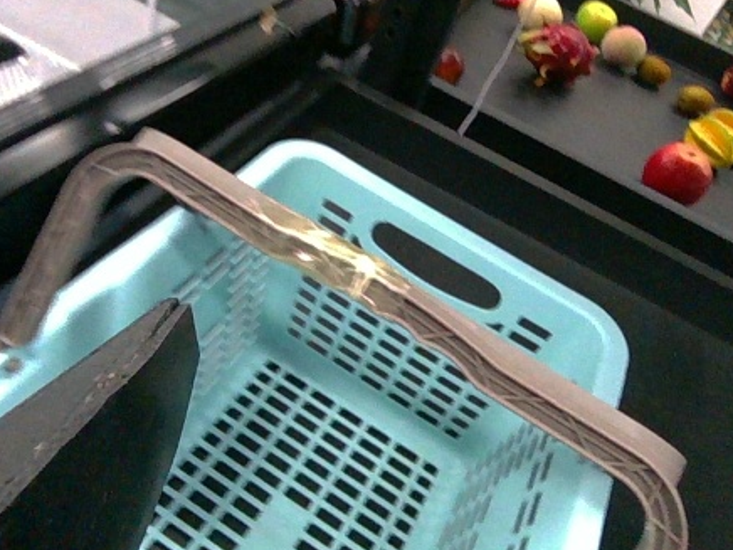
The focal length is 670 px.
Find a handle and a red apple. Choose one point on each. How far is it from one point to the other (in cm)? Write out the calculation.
Handle: pixel (496, 367), depth ~ 24.7 cm
Red apple: pixel (680, 169), depth ~ 100.1 cm
Offset in the image plane ~ 39.9 cm
Depth offset = 100.1 - 24.7 = 75.4 cm
Distance = sqrt(offset in the image plane**2 + depth offset**2) = sqrt(39.9**2 + 75.4**2) = 85.3 cm
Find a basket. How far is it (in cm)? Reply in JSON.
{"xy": [347, 465], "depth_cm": 54.3}
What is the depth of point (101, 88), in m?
0.544
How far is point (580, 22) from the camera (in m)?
1.405
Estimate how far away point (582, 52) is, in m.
1.167
